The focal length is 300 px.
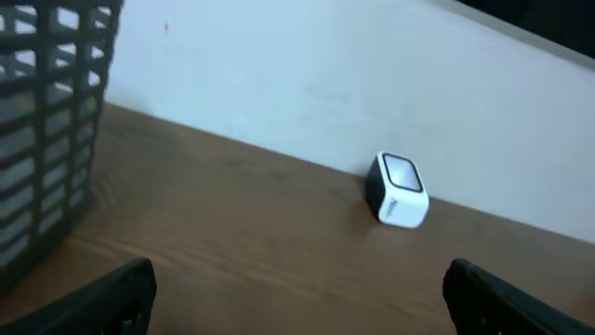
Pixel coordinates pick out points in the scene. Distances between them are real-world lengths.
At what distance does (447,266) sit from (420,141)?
26.5cm

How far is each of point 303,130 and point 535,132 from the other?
0.498m

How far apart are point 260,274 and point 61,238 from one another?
19.8 cm

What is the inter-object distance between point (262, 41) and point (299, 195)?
0.910ft

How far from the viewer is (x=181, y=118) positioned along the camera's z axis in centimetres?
58.5

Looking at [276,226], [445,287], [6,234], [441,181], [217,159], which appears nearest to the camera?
[445,287]

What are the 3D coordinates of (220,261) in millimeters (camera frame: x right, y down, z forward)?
(-87, 103, 334)

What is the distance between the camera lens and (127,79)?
0.548 m

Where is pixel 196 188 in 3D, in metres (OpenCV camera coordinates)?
(-0.148, 0.029, 0.433)

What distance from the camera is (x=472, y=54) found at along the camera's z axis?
556 millimetres

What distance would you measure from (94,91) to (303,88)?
15.00 inches

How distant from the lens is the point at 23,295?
0.785 feet

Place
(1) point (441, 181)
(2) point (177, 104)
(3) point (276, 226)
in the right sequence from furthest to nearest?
(1) point (441, 181), (2) point (177, 104), (3) point (276, 226)

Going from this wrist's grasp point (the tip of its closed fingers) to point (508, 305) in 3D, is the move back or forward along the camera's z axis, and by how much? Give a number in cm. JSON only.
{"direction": "back", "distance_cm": 2.8}

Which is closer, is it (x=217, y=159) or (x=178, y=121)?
(x=217, y=159)

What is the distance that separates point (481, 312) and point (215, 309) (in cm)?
26.0

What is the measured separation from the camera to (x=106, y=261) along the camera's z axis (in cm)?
28.7

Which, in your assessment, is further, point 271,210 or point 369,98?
point 369,98

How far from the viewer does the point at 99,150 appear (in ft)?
1.425

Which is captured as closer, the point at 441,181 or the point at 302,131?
the point at 302,131

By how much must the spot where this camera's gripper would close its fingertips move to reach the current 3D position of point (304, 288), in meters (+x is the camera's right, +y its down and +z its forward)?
(0.006, 0.101, 0.245)

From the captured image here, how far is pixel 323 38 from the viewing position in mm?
532

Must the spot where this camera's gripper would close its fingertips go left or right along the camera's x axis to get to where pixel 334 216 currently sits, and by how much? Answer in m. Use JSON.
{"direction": "right", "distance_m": 0.057}

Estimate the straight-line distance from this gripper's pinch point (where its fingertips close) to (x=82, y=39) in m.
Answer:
0.221

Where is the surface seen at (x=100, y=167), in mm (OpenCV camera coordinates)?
(-268, -2, 404)

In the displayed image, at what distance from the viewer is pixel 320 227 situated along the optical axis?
0.452 m

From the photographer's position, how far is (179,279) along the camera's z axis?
29.8 centimetres
